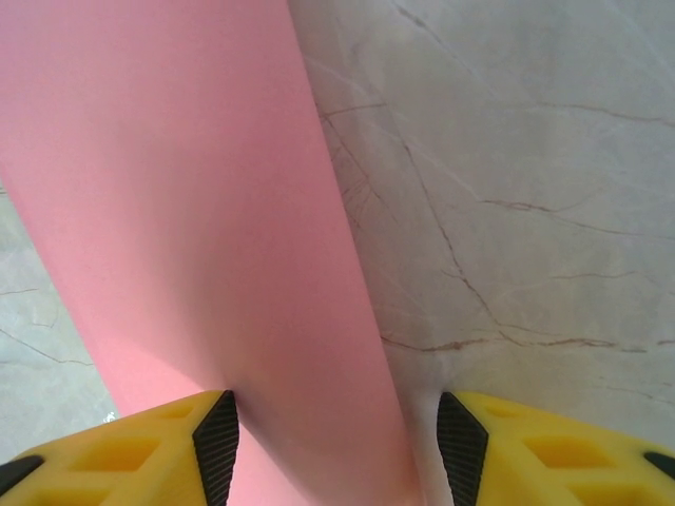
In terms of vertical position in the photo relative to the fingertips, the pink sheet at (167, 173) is further up.
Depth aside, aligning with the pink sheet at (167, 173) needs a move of 36 mm left and 49 mm up.
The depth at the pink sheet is 87 mm.
